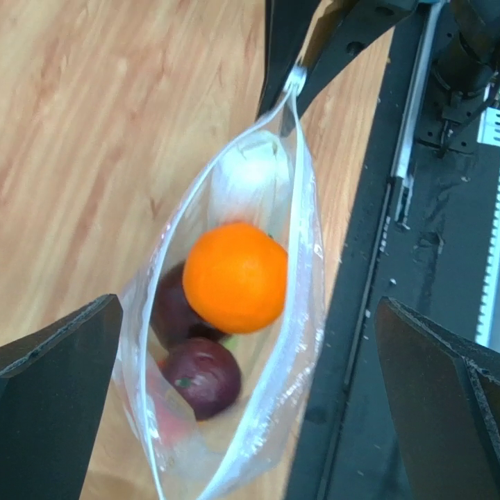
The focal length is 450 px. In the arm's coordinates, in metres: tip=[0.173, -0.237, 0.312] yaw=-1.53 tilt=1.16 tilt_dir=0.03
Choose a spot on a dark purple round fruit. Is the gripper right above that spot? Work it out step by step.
Dark purple round fruit: at (202, 370)
Where the gripper would land: (240, 362)
Error right in the picture ~ -0.027 m
Error up in the picture ~ -0.014 m
Picture right, in the arm's axes = (cos(yaw), sin(yaw)) = (cos(-1.53), sin(-1.53)) = (0.041, -0.999)
Picture up, in the arm's axes = (-sin(yaw), cos(yaw)) = (0.999, 0.041)
Move = error right * picture right + error up * picture up = -0.027 * (0.041, -0.999) + (-0.014) * (0.999, 0.041) = (-0.015, 0.026) m
New position = tip + move = (0.173, -0.237) + (-0.015, 0.026) = (0.158, -0.211) m
Length of the move = sqrt((-0.015)**2 + 0.026**2) = 0.030 m
Lined up (within 0.02 m)? 0.030 >= 0.02, so no
